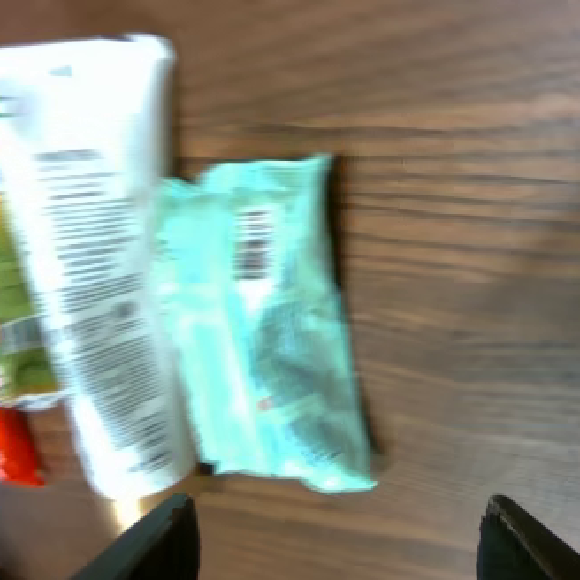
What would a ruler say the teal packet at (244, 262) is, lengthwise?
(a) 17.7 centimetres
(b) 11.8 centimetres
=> (b)
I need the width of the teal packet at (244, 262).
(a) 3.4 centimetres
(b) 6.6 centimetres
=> (b)
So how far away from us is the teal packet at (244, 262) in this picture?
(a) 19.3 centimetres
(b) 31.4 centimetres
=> (a)
